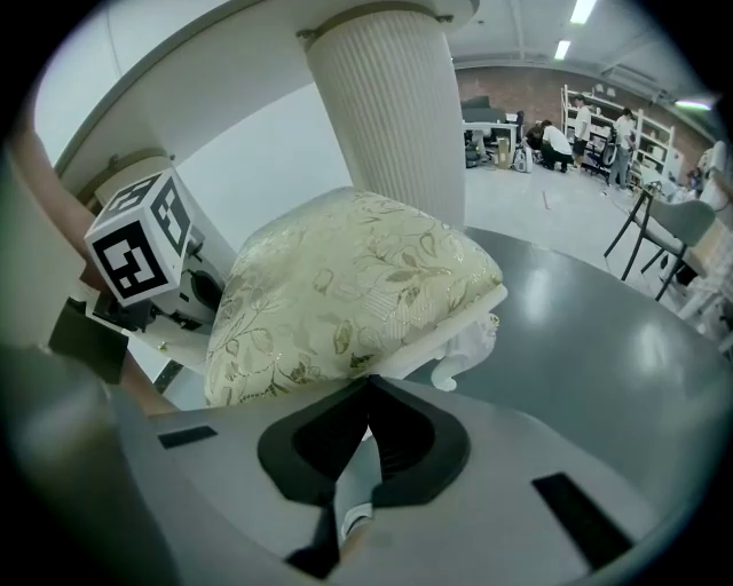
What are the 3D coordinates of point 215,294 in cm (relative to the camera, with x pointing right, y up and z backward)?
(-21.2, -0.2, -19.3)

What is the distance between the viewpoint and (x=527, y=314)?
0.426 meters

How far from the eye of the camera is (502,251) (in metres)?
0.617

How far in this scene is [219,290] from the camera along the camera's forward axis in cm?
19.3

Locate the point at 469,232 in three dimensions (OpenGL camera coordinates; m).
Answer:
(0.490, 0.296, -0.755)

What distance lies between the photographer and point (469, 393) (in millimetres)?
360

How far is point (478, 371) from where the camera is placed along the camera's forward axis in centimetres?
38.5

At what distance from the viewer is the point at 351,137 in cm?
29.7

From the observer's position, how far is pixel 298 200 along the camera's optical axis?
1.058 meters

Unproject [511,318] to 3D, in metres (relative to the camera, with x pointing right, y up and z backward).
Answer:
(0.435, -0.079, -0.438)

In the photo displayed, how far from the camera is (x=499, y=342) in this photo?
0.410 m

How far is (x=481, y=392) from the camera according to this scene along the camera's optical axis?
13.78 inches
